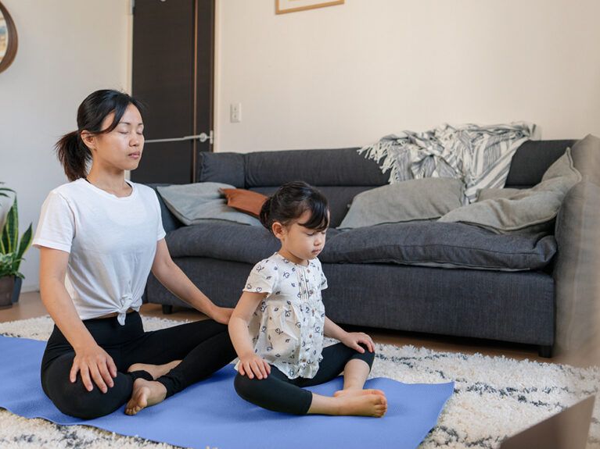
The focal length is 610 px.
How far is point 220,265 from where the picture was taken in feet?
8.76

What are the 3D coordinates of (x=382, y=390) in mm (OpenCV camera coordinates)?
(204, 412, 1521)

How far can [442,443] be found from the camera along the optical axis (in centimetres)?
119

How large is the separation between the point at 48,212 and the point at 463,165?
1.99 meters

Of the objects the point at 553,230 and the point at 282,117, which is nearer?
the point at 553,230

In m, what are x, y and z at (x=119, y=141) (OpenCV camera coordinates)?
(-0.44, -0.20, 1.49)

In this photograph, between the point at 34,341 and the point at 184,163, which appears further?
the point at 184,163

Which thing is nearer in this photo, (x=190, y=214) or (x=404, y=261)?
(x=404, y=261)

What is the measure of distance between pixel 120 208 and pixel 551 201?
147 centimetres

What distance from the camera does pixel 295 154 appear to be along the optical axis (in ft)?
11.1

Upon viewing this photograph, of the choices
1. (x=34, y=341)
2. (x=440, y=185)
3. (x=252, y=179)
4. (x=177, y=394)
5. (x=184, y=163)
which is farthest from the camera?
(x=184, y=163)

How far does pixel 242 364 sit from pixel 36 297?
2.61m

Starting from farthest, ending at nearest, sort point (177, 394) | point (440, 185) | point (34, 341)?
point (440, 185)
point (34, 341)
point (177, 394)

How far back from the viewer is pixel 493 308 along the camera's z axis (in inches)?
80.7

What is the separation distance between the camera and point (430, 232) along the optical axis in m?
2.24

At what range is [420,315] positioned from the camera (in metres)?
2.18

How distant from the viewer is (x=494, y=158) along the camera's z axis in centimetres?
283

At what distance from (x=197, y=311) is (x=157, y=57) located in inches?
86.0

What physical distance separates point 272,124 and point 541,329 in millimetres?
2348

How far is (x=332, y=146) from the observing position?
363cm

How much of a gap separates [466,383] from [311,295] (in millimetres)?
501

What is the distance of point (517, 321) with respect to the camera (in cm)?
201

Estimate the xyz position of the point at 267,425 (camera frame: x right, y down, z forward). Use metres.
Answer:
(-0.07, 0.41, 1.26)
